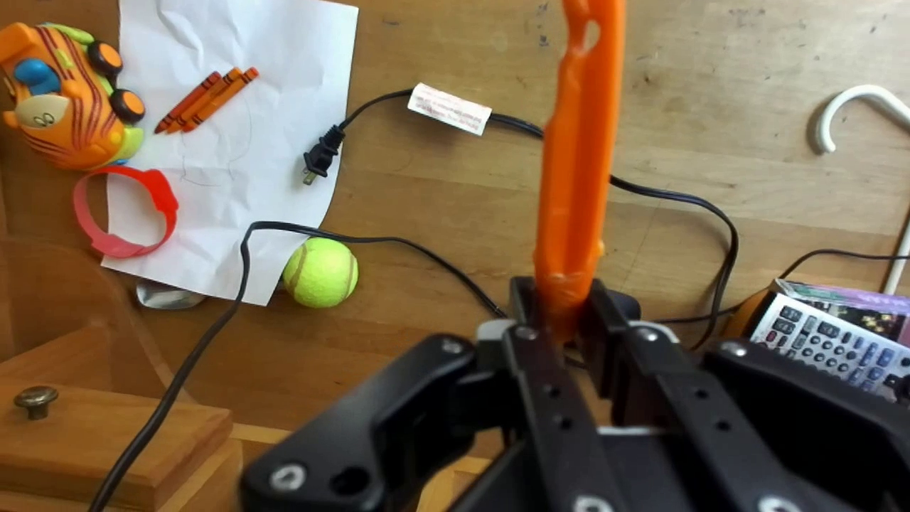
If this photo were mirrored horizontally, would the tennis ball at 320,269 appear to the left or right of the toy car at 74,114?
=> left
Of the toy car at 74,114 and the orange handle at 579,134, how many sit further left in the photo than the orange handle at 579,134: one or none?
=> one
If the orange handle at 579,134 and the tennis ball at 320,269 got mixed up and traded places, where would the tennis ball at 320,269 sit relative to the orange handle at 579,134 afterward, right or left?
=> right
If the orange handle at 579,134 and the toy car at 74,114 were towed in a line straight toward the camera, would the orange handle at 579,134 be in front?
=> yes
Would the tennis ball at 320,269 need a longer hook than the orange handle at 579,134 to pull it in to the camera?
=> yes
